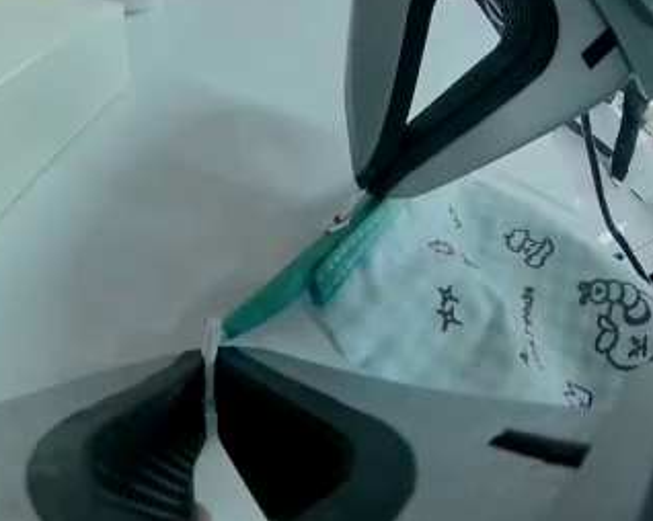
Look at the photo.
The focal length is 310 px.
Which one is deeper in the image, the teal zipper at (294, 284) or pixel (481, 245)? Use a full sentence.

Of pixel (481, 245) and the teal zipper at (294, 284), the one sitting further away is pixel (481, 245).

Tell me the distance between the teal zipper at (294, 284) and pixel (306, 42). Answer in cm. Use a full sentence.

distance from the teal zipper at (294, 284) to pixel (306, 42) is roughly 23.1 centimetres

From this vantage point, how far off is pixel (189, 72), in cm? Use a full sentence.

The z-distance from the camera to pixel (189, 72) is 17.1 centimetres.

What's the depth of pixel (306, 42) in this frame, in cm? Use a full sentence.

Looking through the camera, pixel (306, 42) is about 23.7 centimetres away.

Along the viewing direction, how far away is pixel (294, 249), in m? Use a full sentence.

The camera sees pixel (294, 249) at a depth of 0.143 metres.

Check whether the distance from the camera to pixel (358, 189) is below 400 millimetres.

yes

